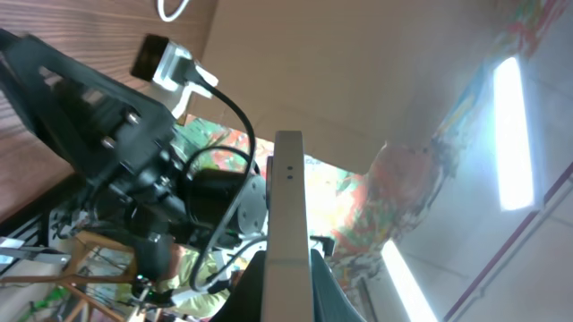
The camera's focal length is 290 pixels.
Prompt: Quick one: depth of the point at (290, 85)?
Response: 89.3 centimetres

Prompt: depth of the point at (281, 201)
Response: 8.7 centimetres

Prompt: As seen in the photo, which lies farther from the camera: the point at (325, 72) or the point at (387, 157)?
Response: the point at (387, 157)

Prompt: Estimate depth: the point at (201, 183).
Response: 26.1 centimetres

Prompt: How far away from the viewer does the point at (488, 192) sit?
Response: 238.8 centimetres

Prompt: Give the depth of the point at (426, 156) relative to the camera.
Response: 254.4 centimetres

